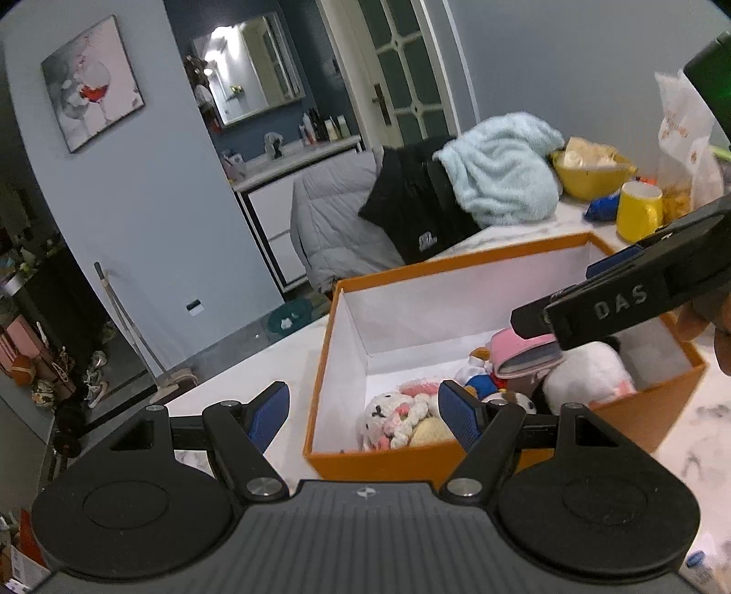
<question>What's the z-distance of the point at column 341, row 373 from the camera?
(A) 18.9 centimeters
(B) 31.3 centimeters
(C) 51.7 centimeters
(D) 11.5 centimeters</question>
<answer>(B)</answer>
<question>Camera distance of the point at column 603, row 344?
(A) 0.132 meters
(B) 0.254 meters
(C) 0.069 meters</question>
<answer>(B)</answer>
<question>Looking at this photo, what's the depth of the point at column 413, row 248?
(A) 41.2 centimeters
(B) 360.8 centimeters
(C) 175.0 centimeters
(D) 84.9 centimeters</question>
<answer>(D)</answer>
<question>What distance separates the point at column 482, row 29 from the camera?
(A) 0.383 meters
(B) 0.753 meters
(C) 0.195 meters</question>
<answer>(B)</answer>
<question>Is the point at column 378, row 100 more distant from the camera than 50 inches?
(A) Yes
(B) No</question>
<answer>(A)</answer>
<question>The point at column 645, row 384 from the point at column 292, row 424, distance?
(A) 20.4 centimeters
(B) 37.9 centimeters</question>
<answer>(B)</answer>
